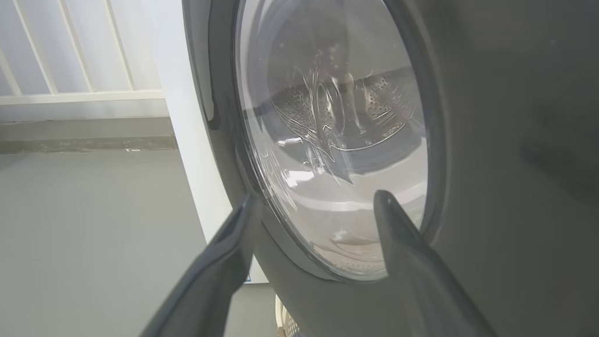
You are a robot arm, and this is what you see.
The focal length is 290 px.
Q: distance between the spot at pixel column 50, row 114 and the spot at pixel column 73, row 147 (m)? Answer: 0.21
distance from camera to the spot at pixel column 50, row 114 (m)? Answer: 1.29
Say the depth of the spot at pixel column 156, row 131. Answer in m. Answer: 1.24
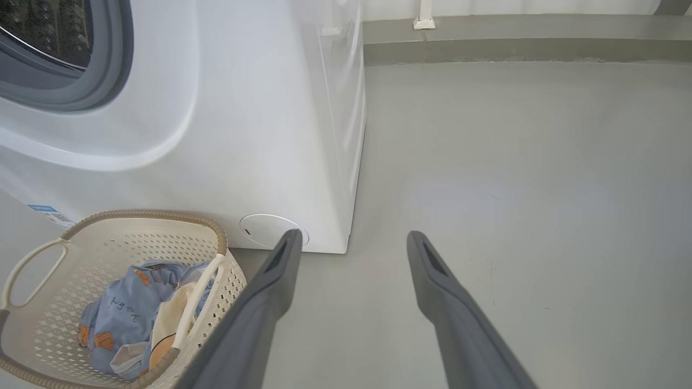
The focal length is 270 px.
Q: distance between the spot at pixel column 92, row 362 and the spot at pixel column 618, row 221 (m)? Answer: 0.81
distance from camera to the spot at pixel column 495, row 284 (m)? Answer: 0.39
Say the depth of the spot at pixel column 314, row 206. Answer in m. Answer: 0.33
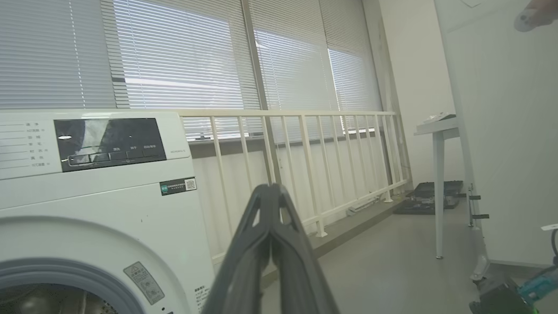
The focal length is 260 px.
Q: distance between the spot at pixel column 295, row 179 and the spot at pixel column 139, row 229 (m)? Answer: 1.29
distance from camera to the spot at pixel column 509, row 239 (m)? Answer: 1.09
Say the depth of the spot at pixel column 139, row 229. Answer in m. Answer: 0.41
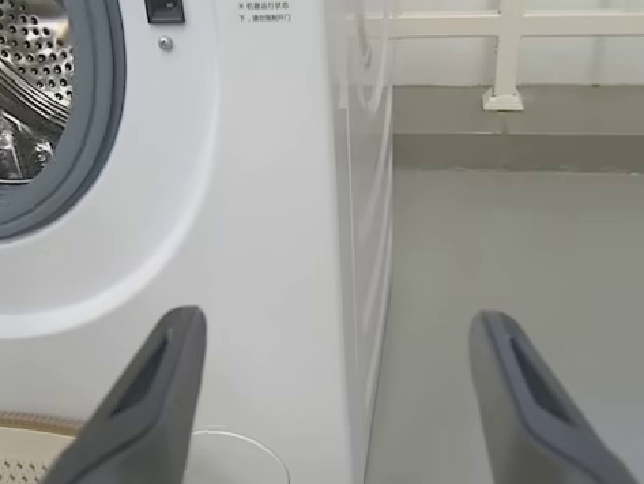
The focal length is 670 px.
Q: distance between the spot at pixel column 253, row 197 and the spot at pixel column 436, row 42 (m)? Answer: 0.88
distance from camera to the spot at pixel column 436, row 42 (m)? Answer: 1.18
Say the depth of the spot at pixel column 561, row 119. Answer in m. Answer: 1.13
